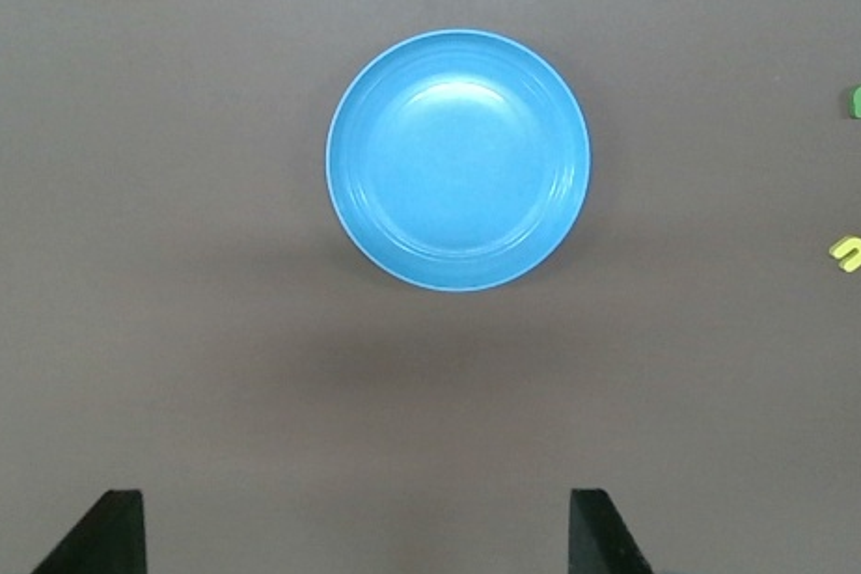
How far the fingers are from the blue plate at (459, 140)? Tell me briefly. Roughly 0.418m.
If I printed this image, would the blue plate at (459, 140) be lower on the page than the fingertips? No.
